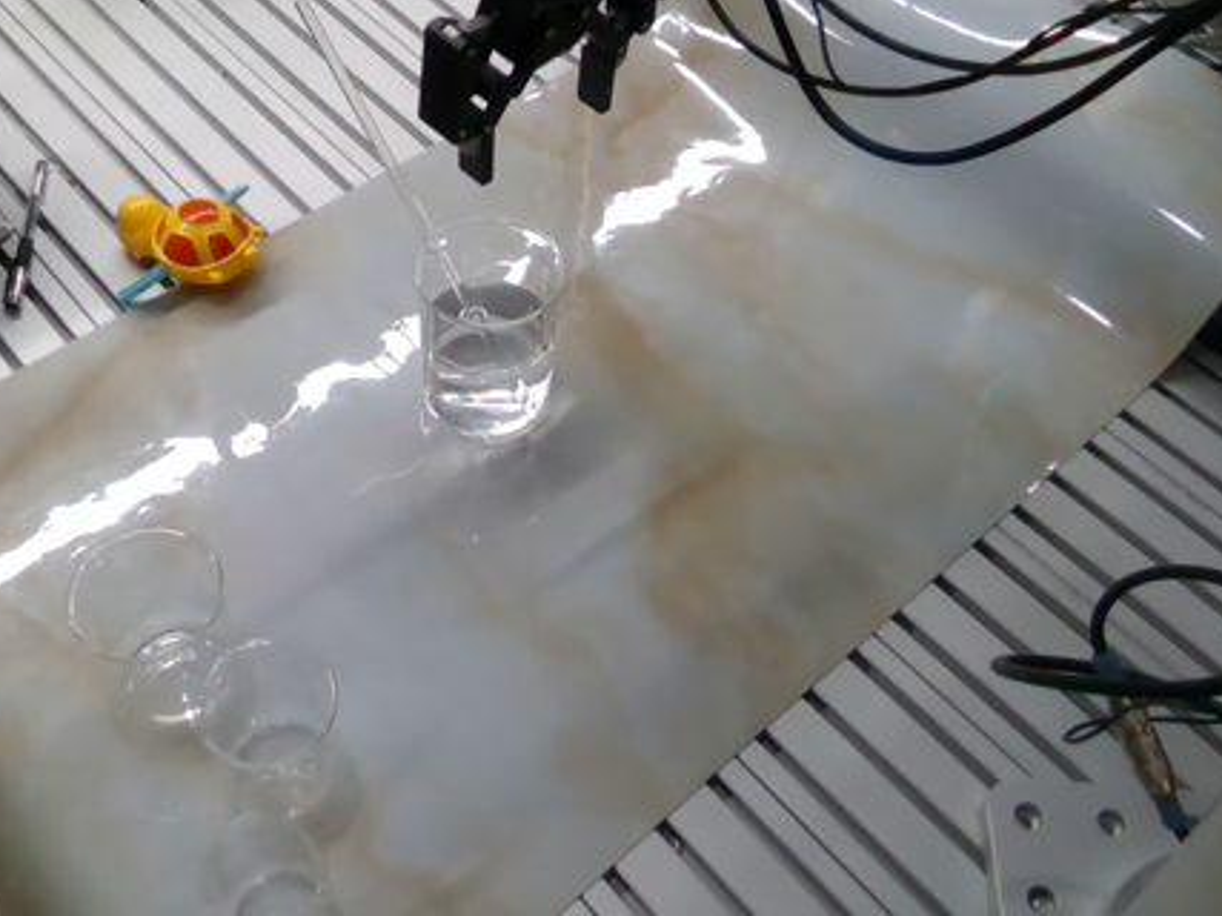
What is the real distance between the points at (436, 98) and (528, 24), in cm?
6.0
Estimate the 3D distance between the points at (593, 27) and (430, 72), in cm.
9.3
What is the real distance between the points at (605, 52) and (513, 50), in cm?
8.4
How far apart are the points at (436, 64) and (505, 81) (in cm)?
3.8
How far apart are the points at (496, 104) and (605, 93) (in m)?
0.094
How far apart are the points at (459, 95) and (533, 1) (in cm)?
5.9
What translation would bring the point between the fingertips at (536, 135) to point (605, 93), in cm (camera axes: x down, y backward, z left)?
-2.5, -0.3, -3.9
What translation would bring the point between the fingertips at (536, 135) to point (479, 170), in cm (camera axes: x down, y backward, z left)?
2.4, 3.0, 3.2
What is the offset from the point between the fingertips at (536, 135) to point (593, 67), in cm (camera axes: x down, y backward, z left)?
-3.8, 0.1, -3.2
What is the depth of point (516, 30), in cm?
65.5
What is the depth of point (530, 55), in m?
0.666
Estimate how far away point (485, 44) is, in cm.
68.3
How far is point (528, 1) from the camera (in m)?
0.648
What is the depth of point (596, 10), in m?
0.676
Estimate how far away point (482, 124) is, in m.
0.682
